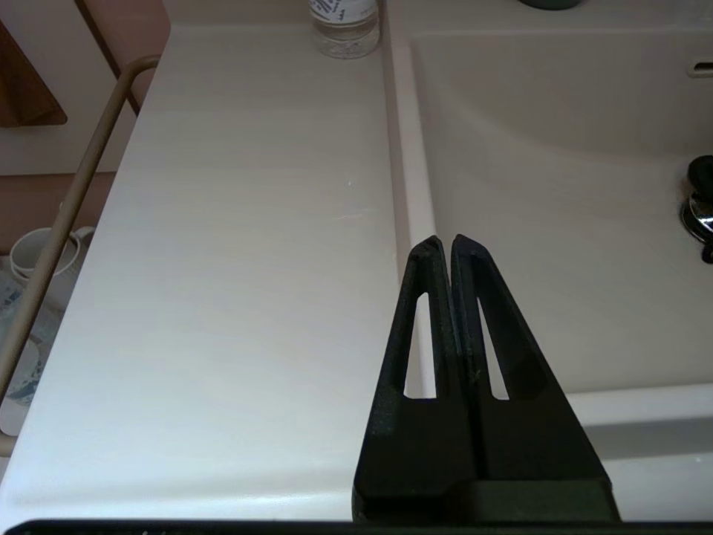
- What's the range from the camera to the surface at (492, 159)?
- about 44.8 centimeters
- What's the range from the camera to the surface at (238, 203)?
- about 37.0 centimeters
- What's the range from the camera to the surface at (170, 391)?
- about 28.4 centimeters
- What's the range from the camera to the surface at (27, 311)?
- about 35.1 centimeters
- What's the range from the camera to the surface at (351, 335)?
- about 30.2 centimeters
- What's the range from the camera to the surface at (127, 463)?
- about 26.1 centimeters
